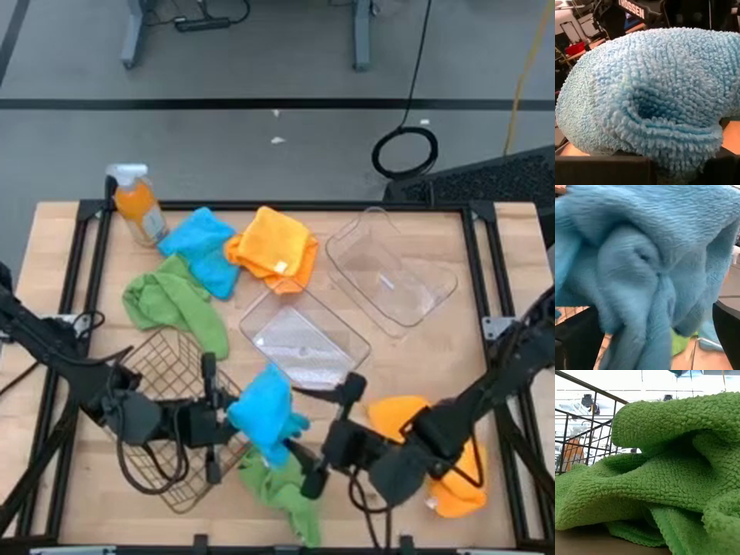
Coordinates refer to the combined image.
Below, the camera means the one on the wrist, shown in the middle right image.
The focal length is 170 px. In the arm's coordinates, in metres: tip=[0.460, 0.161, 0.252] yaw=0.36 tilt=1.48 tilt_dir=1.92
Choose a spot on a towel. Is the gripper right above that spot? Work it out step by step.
Towel: at (633, 262)
Where the gripper would land: (661, 306)
Error right in the image ~ -0.023 m
Error up in the image ~ -0.012 m (measured parallel to the ground, though from here the point appears above the landing spot)
Image right, in the arm's axes = (cos(yaw), sin(yaw)) = (cos(0.36), sin(0.36)) = (0.936, 0.352)
Image up, in the arm's axes = (-sin(yaw), cos(yaw)) = (-0.352, 0.936)
Move = error right * image right + error up * image up = -0.023 * (0.936, 0.352) + (-0.012) * (-0.352, 0.936) = (-0.017, -0.019) m
Target = tip + move = (0.460, 0.161) + (-0.017, -0.019) = (0.443, 0.142) m
Length of the move = sqrt((-0.017)**2 + (-0.019)**2) = 0.025 m
Lined up (within 0.02 m)? 0.025 >= 0.02, so no
